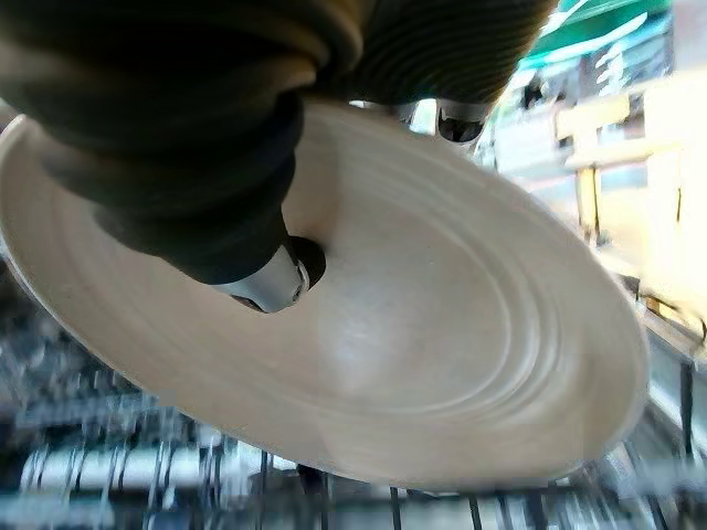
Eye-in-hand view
greater camera distance (pixel (x=225, y=156), pixel (x=410, y=319)): Pixel (x=410, y=319)
depth reading for pixel (x=235, y=278): 0.072 metres
farther object (pixel (x=503, y=310) | pixel (x=134, y=369)): Pixel (x=134, y=369)
closest between pixel (x=474, y=321) and pixel (x=313, y=406): Pixel (x=474, y=321)
pixel (x=474, y=321) / pixel (x=503, y=310) distance: 0.011 metres
